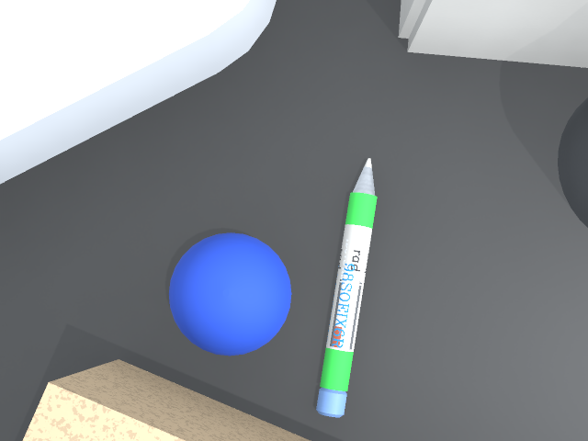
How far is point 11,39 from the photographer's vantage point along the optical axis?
0.864ft

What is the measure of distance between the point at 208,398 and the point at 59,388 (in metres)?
0.08

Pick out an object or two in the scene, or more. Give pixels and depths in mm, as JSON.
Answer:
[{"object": "pen", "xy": [347, 296], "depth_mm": 249}]

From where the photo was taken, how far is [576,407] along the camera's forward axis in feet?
0.84

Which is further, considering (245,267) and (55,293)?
(55,293)

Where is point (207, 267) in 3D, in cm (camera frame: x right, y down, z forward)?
(-2.5, 1.4, 22.3)

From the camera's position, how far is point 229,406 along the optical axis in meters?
0.25

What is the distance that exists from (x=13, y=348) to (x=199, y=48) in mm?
116

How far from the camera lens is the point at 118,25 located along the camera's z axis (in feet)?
0.87

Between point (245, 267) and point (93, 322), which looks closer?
point (245, 267)

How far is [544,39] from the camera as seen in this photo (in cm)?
24.5

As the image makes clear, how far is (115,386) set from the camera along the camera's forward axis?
8.10 inches

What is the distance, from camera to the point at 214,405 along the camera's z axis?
0.24 meters

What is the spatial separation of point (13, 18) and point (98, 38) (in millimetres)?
30

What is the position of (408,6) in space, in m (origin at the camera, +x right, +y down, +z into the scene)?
(0.037, -0.069, 0.248)

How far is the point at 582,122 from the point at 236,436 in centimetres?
14.5

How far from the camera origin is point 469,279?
0.850 feet

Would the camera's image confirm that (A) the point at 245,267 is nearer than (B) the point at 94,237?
Yes
